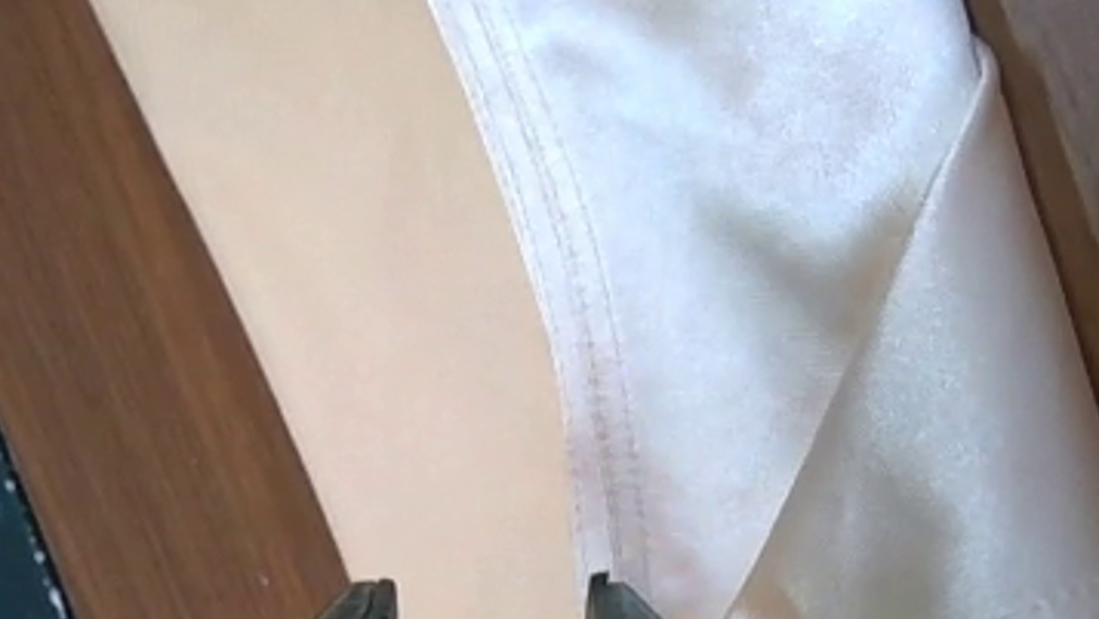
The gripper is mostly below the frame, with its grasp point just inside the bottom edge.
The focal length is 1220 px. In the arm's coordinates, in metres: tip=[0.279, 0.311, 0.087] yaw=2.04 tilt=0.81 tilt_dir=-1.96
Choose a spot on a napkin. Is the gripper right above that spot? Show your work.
Napkin: pixel (721, 161)
Where the gripper would land: (722, 467)
Offset right in the picture ≈ -0.004 m
Offset up in the picture ≈ 0.049 m
Picture right, in the arm's axes = (cos(yaw), sin(yaw)) = (cos(2.04), sin(2.04)) = (-0.452, 0.892)
Picture up, in the arm's axes = (-sin(yaw), cos(yaw)) = (-0.892, -0.452)
Move = offset right × picture right + offset up × picture up = -0.004 × (-0.452, 0.892) + 0.049 × (-0.892, -0.452) = (-0.042, -0.026) m
Target = tip + move = (0.279, 0.311) + (-0.042, -0.026) = (0.237, 0.285) m
Length of the move = √((-0.042)² + (-0.026)²) = 0.049 m
Lined up (within 0.02 m)? 0.049 ≥ 0.02, so no
